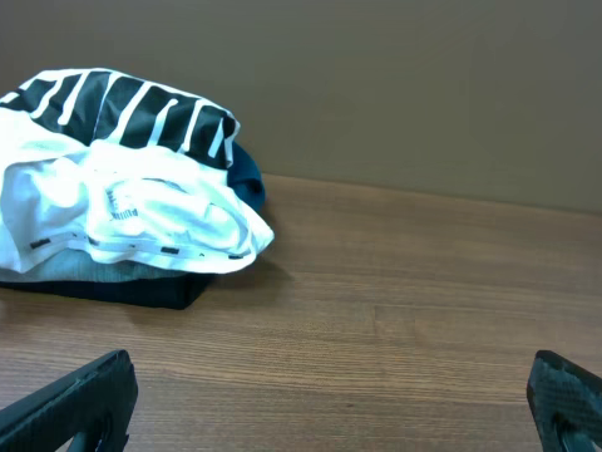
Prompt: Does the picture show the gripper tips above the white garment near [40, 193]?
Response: no

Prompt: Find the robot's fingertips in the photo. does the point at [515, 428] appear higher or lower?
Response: lower

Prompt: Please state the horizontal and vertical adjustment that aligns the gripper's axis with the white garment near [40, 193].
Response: left: 208 mm / down: 32 mm

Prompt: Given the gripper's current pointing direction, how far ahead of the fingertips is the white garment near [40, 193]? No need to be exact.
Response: approx. 194 mm

